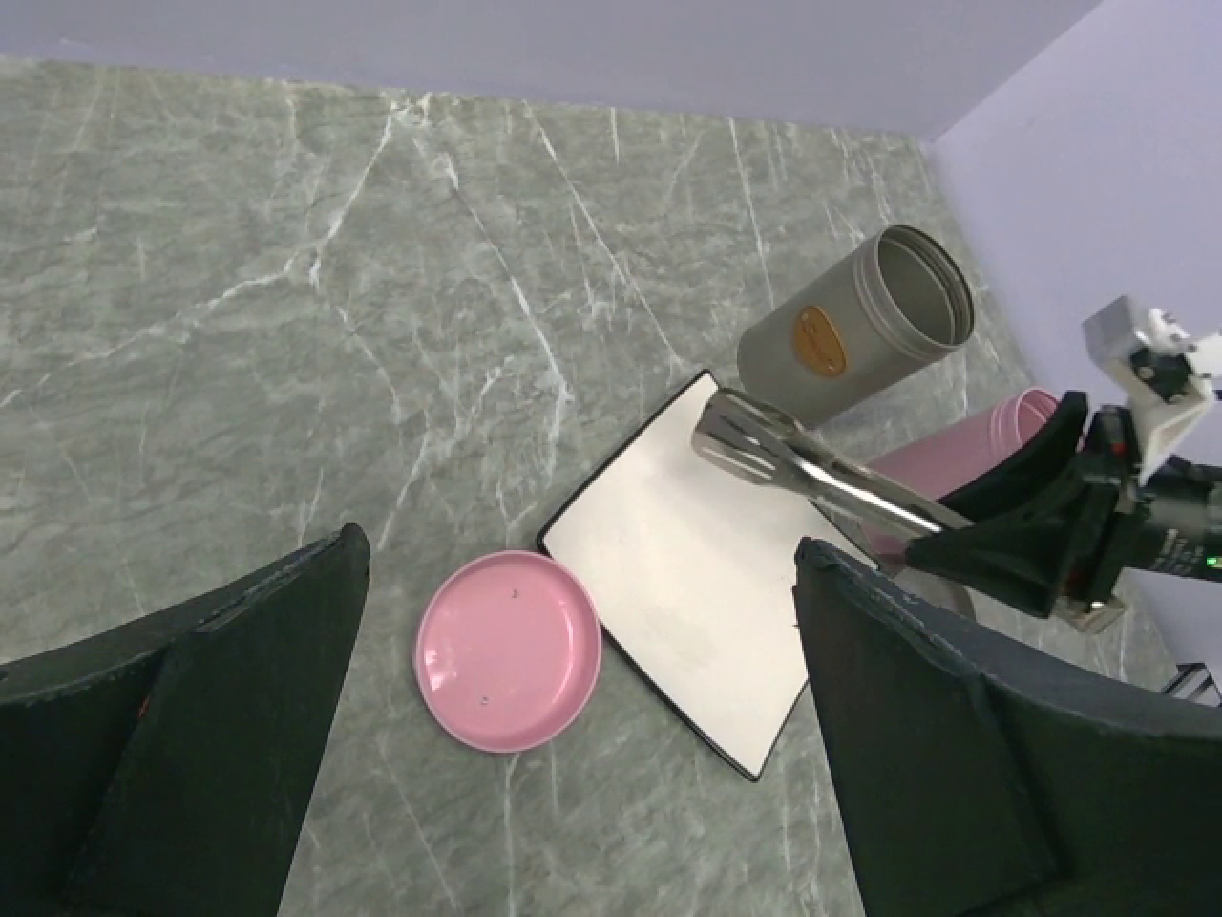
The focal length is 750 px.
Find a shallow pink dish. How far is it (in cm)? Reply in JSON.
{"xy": [506, 650], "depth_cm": 44.5}
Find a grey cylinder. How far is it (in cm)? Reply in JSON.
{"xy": [862, 323], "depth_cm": 52.9}
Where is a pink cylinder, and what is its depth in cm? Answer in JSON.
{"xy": [965, 446], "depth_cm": 56.1}
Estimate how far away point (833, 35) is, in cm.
69.8
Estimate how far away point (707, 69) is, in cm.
68.2
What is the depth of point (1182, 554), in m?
0.365
